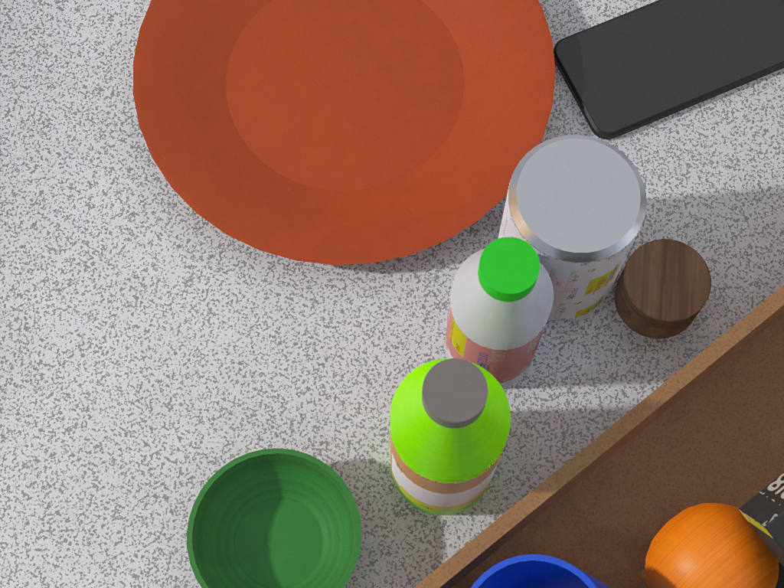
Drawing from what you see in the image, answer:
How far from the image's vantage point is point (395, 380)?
77.5cm

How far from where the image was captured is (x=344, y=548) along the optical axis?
0.73m

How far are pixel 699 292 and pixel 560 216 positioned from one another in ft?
0.38

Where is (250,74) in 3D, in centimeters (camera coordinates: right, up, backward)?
(-9.0, 14.0, -83.6)

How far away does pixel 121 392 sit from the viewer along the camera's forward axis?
77.3 cm

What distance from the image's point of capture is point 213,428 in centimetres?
76.6

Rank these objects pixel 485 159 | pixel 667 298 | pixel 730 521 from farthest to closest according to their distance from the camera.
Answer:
pixel 485 159
pixel 667 298
pixel 730 521

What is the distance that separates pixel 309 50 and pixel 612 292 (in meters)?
0.25

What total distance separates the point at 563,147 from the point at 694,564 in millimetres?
229

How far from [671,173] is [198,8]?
0.32 m

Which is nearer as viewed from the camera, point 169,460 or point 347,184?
point 169,460

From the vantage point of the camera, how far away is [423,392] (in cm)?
59.4

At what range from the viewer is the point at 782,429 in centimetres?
76.2

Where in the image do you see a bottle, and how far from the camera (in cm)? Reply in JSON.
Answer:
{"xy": [447, 435], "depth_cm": 61.3}

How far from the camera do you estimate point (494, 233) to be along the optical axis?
80.5 cm

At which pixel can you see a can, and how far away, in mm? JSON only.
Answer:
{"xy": [576, 217], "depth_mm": 690}

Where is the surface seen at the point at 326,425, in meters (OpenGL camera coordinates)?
(-0.038, -0.077, -0.767)

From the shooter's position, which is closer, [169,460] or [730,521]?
[730,521]

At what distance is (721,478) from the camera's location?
0.75 metres
